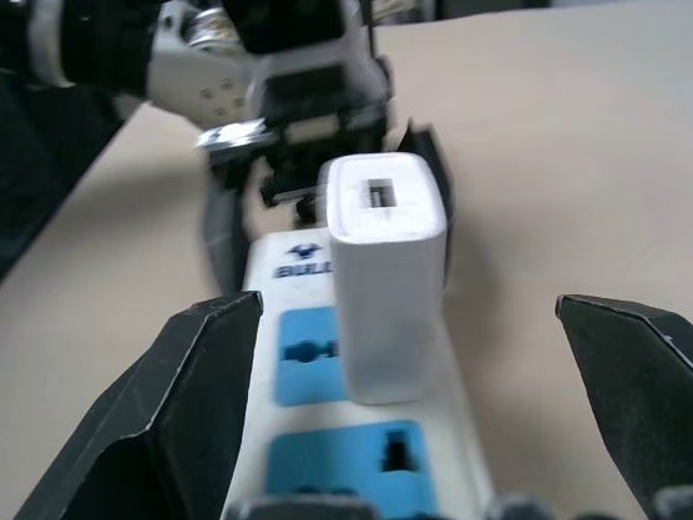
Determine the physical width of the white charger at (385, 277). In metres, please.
~0.022 m
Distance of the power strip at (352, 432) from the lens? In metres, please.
~0.110 m
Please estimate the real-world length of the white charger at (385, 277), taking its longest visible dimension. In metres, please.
~0.059 m
